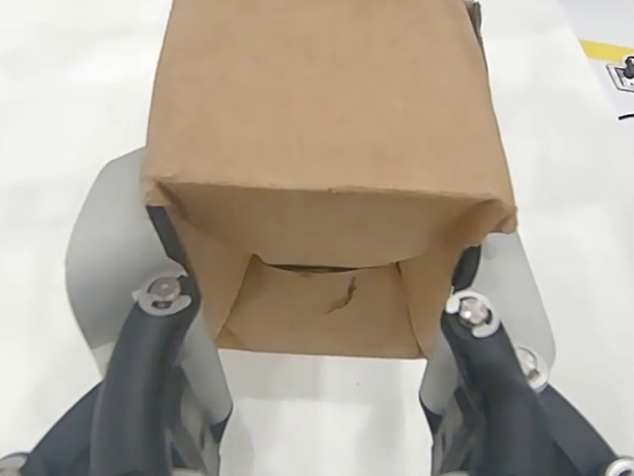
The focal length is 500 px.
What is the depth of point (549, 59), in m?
0.42
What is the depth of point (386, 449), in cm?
20.3
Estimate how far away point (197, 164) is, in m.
0.09
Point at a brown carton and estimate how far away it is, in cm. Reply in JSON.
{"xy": [323, 163], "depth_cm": 9.2}
